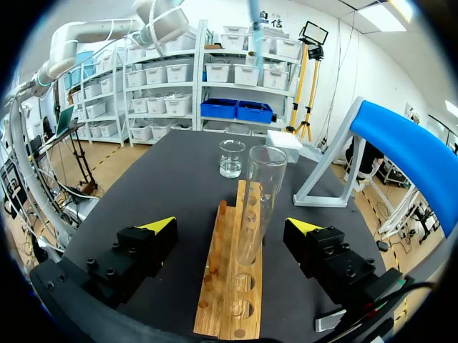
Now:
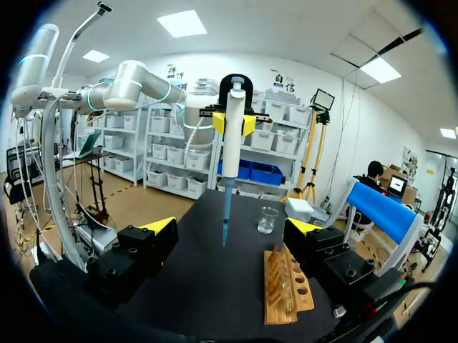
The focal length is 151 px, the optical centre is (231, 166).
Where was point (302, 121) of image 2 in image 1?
[291, 54]
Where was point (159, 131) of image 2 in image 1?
[136, 85]
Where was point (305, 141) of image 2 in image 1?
[296, 76]
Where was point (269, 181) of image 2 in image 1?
[258, 119]
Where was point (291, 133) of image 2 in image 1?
[279, 67]
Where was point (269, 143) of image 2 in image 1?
[254, 78]
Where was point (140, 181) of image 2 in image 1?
[127, 141]
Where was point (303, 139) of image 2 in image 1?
[294, 75]
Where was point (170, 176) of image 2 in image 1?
[154, 128]
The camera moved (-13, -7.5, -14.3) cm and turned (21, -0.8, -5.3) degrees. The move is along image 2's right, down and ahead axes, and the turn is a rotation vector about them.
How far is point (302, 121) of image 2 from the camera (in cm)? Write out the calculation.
Same point in image 1: (291, 54)
Lens distortion: too large to triangulate
Estimated depth ≈ 174.7 cm
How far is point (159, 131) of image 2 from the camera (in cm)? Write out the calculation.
Same point in image 1: (136, 85)
Lens distortion: too large to triangulate
Estimated depth ≈ 205.9 cm
